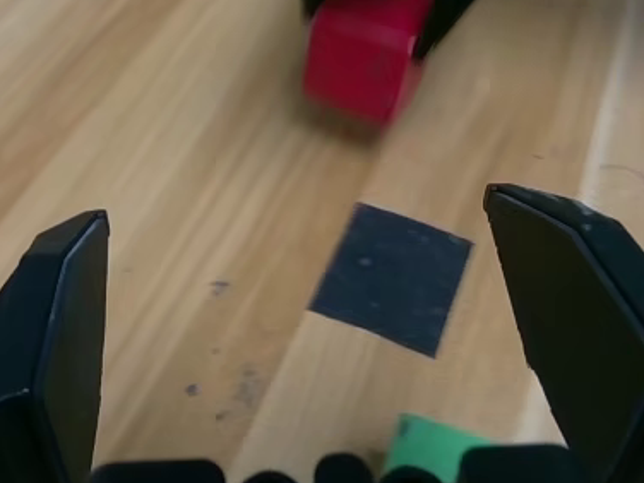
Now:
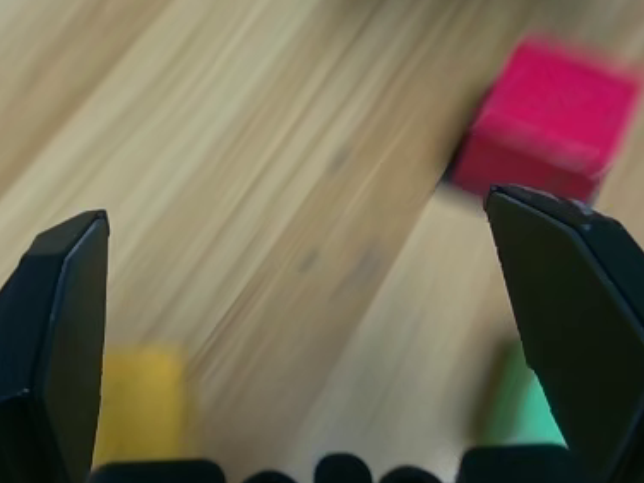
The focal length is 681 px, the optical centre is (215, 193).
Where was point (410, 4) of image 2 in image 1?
[284, 130]
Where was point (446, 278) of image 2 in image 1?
[324, 394]
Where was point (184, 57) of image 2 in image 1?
[75, 195]
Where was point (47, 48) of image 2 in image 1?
out of view
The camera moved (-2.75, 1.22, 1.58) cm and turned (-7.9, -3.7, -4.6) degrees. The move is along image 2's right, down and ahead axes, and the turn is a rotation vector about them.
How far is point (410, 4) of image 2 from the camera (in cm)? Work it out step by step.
In image 1: (284, 130)
Lens distortion: small
Corrected for the turn = (284, 130) rotated by (7.9, 3.7, 4.6) degrees = (340, 40)
Shift in x = 340 - 410 = -70 px
Pixels from centre = 340 - 215 = 125 px
Depth = (focal length × move right - pixels from centre × move ahead) / shift = (681 × (-2.75) - 125 × 1.58) / (-70) = (-1872.75 - 197.5) / (-70) = -2070.25 / (-70) = 29.6 cm
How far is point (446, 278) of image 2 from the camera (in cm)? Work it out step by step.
In image 1: (324, 394)
Lens distortion: small
Corrected for the turn = (324, 394) rotated by (7.9, 3.7, 4.6) degrees = (353, 307)
Shift in x = 353 - 446 = -93 px
Pixels from centre = 353 - 215 = 138 px
Depth = (focal length × move right - pixels from centre × move ahead) / shift = (681 × (-2.75) - 138 × 1.58) / (-93) = (-1872.75 - 218.04) / (-93) = -2090.79 / (-93) = 22.5 cm
